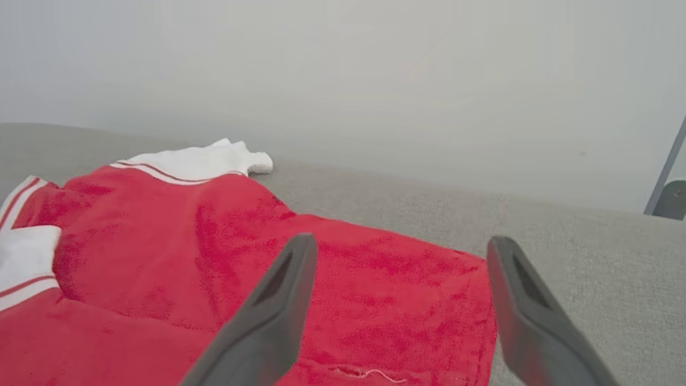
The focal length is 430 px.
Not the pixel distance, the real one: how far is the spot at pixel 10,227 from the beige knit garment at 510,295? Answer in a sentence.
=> There isn't a beige knit garment in this view.
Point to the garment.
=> 186,279
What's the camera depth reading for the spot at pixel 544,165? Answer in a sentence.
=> The depth of the spot at pixel 544,165 is 57.0 centimetres.
